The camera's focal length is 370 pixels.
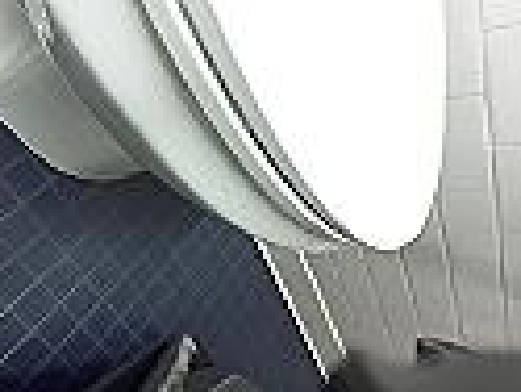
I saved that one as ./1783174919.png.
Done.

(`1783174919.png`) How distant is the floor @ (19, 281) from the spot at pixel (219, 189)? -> 16.0 inches.
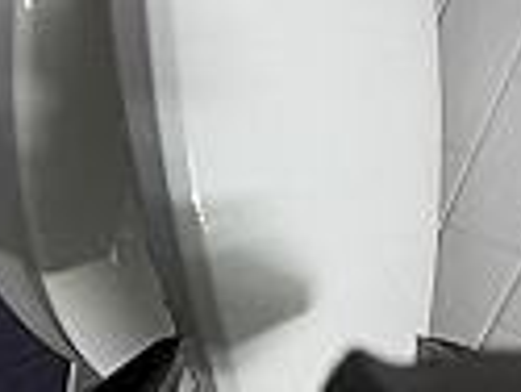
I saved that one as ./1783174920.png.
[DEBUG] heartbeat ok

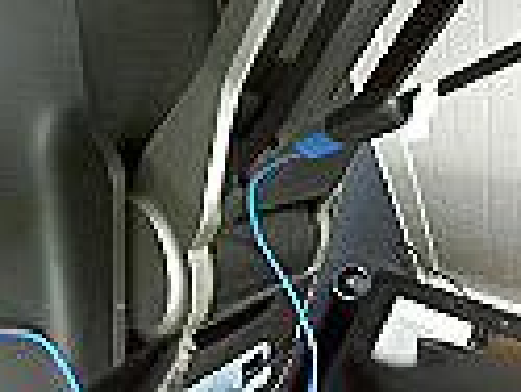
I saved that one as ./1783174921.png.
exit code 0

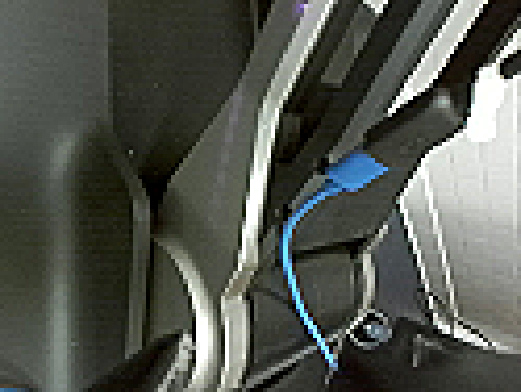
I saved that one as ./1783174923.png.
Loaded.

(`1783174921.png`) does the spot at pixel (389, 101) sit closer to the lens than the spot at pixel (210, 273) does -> Yep.
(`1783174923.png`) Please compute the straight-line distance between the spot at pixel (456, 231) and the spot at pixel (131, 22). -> 51.8 inches.
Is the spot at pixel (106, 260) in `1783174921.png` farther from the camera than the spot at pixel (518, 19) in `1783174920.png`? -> Nope.
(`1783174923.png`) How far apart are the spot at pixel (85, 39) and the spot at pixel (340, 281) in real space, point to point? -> 9.1 inches.
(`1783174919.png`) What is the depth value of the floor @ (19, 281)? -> 19.3 inches.
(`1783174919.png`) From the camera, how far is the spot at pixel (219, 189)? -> 10.0 inches.
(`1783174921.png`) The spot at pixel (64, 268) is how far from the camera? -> 9.9 inches.
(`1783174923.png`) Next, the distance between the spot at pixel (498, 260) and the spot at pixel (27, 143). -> 58.9 inches.
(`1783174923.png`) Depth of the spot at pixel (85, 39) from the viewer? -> 8.7 inches.
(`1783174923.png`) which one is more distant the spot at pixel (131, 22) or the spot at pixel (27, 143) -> The spot at pixel (131, 22).
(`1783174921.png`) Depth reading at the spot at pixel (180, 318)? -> 9.5 inches.
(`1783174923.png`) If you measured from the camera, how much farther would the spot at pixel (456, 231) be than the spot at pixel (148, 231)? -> 43.9 inches.
